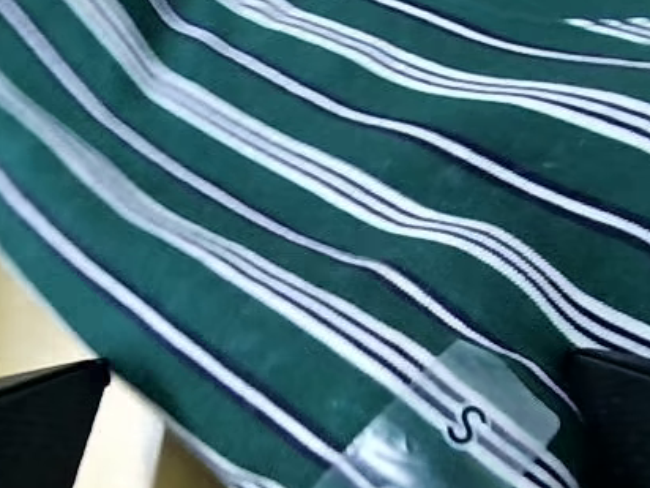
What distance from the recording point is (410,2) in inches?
5.73

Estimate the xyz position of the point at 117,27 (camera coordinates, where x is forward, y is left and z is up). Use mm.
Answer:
(149, 58, 60)

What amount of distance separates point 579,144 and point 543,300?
0.123ft

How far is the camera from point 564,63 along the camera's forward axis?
12.3cm

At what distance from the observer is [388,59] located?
0.14 m

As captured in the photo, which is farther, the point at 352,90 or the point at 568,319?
the point at 352,90

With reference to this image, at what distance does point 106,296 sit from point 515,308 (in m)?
0.09

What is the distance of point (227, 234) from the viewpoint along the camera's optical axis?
120 mm

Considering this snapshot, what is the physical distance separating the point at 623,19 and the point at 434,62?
0.05 metres

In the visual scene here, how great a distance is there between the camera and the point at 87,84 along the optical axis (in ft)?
0.47

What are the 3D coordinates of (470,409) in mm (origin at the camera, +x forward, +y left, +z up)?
(87, -28, -32)

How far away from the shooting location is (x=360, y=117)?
13.1 centimetres

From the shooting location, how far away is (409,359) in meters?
0.09

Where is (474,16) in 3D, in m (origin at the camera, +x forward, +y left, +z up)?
(0.138, -0.041, 0.061)

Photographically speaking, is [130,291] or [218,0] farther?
[218,0]

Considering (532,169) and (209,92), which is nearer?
(532,169)

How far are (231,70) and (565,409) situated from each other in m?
0.12

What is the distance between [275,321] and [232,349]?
11mm

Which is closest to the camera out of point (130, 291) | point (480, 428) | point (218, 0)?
point (480, 428)

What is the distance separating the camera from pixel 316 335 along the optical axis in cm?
10.0

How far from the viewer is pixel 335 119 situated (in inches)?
5.21

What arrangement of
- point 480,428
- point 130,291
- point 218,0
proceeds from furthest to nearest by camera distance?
1. point 218,0
2. point 130,291
3. point 480,428

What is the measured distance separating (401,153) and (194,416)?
0.08 metres
